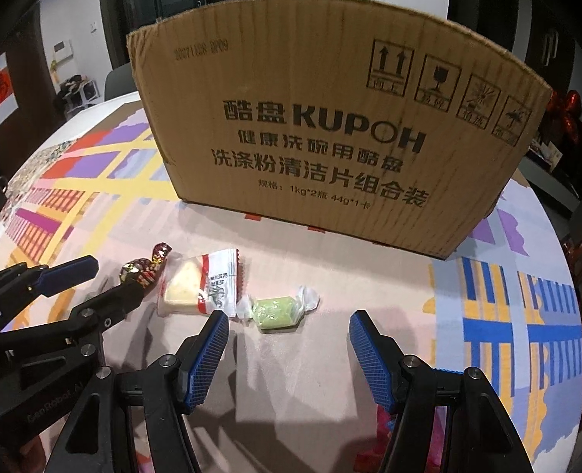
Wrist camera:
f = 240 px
Of the point at (320, 181) and the tall cardboard box near (323, 139), the more remote from the camera is the point at (320, 181).
Of the point at (261, 107) and the foil candy near (139, 271), the more remote from the camera is the foil candy near (139, 271).
Of the white packet near (197, 285) and the point at (404, 97), the more remote from the camera is the white packet near (197, 285).
Of the point at (102, 204) and the point at (183, 312), the more remote from the camera is the point at (102, 204).
